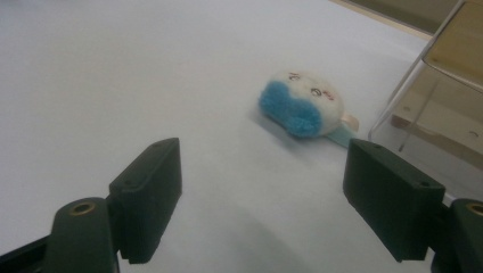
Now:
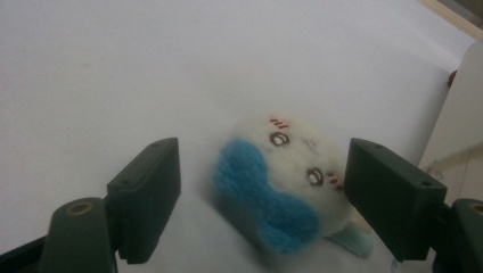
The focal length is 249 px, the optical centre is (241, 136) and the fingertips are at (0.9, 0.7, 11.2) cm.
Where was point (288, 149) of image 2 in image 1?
[299, 80]
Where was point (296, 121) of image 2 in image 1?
[303, 72]
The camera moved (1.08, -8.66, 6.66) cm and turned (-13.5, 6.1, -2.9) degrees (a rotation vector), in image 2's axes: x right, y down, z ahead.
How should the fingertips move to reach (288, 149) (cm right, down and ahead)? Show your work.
In image 1: (299, 80)
Lens distortion: small
Without the rotation = (299, 80) rotated by (13.5, -6.1, 2.9) degrees = (280, 18)
Shift in y = 18 - 149 = -131 px
Pixels from centre = 18 - 136 = -118 px
Depth = (focal length * move down - pixels from centre * move ahead) / shift = (249 * (-8.66) - (-118) * 6.66) / (-131) = (-2156.34 - (-785.88)) / (-131) = -1370.46 / (-131) = 10.5 cm
Right of the camera = (x - centre x) * depth / focal length = (288 - 241) * 10.5 / 249 = 2.0 cm
Down from the camera = (y - centre y) * depth / focal length = (149 - 136) * 10.5 / 249 = 0.5 cm
From the fingertips = (right, down, depth) - fingertips = (2.0, 0.5, 10.5) - (0.9, 0.7, 11.2) = (1.1, -0.2, -0.7) cm
Would the fingertips close on that exact spot? yes
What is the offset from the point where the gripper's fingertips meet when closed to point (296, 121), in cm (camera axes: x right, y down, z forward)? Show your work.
In image 1: (303, 72)
Lens distortion: small
Without the rotation = (303, 72) rotated by (13.5, -6.1, 2.9) degrees = (285, 9)
Shift in y = 9 - 121 = -112 px
Pixels from centre = 9 - 136 = -127 px
Depth = (focal length * move down - pixels from centre * move ahead) / shift = (249 * (-8.66) - (-127) * 6.66) / (-112) = (-2156.34 - (-845.82)) / (-112) = -1310.52 / (-112) = 11.7 cm
Right of the camera = (x - centre x) * depth / focal length = (296 - 241) * 11.7 / 249 = 2.6 cm
Down from the camera = (y - centre y) * depth / focal length = (121 - 136) * 11.7 / 249 = -0.7 cm
From the fingertips = (right, down, depth) - fingertips = (2.6, -0.7, 11.7) - (0.9, 0.7, 11.2) = (1.7, -1.4, 0.5) cm
Would the fingertips close on that exact spot? maybe
